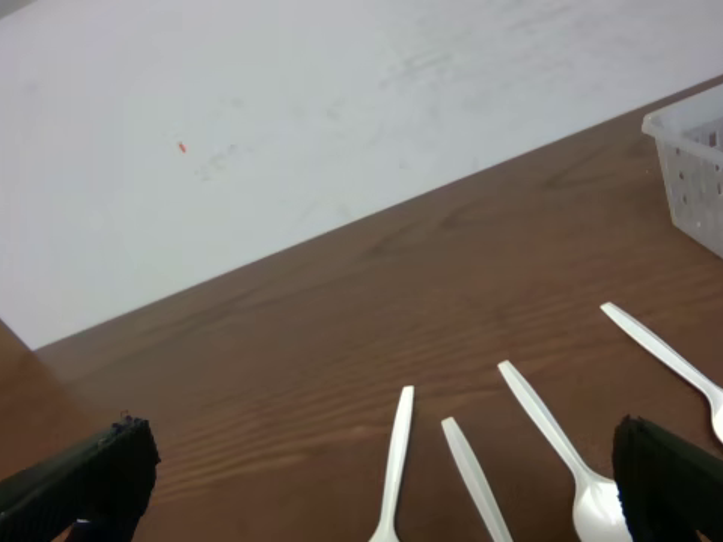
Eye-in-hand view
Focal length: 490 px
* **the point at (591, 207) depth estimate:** 43.8 centimetres
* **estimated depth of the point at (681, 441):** 7.6 centimetres
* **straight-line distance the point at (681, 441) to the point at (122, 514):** 9.6 centimetres
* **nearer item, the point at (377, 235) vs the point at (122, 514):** The point at (122, 514)
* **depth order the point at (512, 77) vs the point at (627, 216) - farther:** The point at (512, 77)
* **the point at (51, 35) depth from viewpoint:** 50.4 centimetres
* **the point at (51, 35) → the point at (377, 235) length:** 39.3 centimetres
